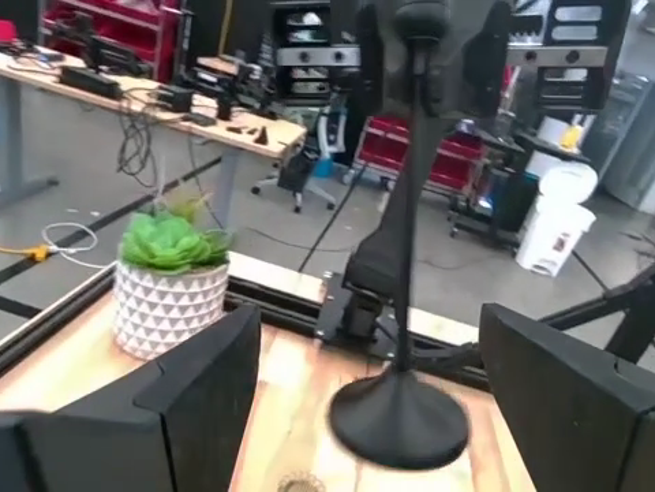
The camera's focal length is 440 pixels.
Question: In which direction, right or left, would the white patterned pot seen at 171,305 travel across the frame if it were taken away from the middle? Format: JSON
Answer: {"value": "left"}

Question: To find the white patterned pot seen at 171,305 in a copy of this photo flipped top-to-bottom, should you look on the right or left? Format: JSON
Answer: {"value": "left"}

